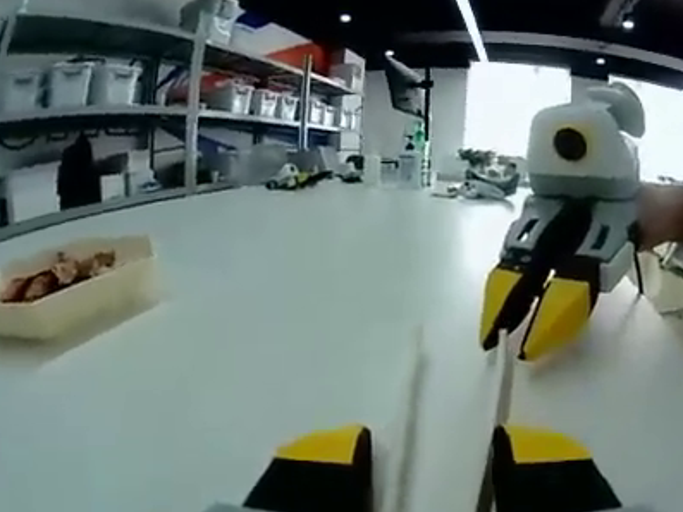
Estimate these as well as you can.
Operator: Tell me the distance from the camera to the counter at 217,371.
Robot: 17 cm
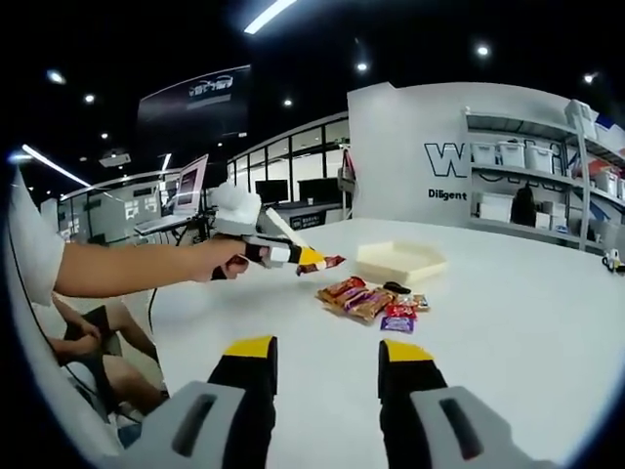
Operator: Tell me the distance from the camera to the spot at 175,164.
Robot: 398 cm
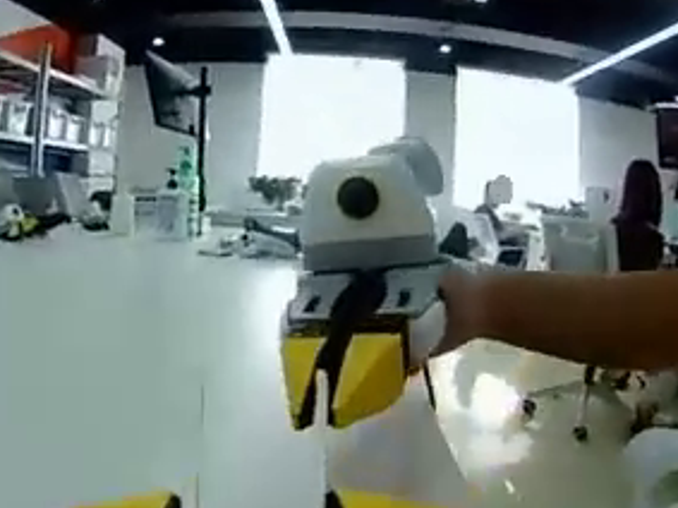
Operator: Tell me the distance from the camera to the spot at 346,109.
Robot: 573 cm
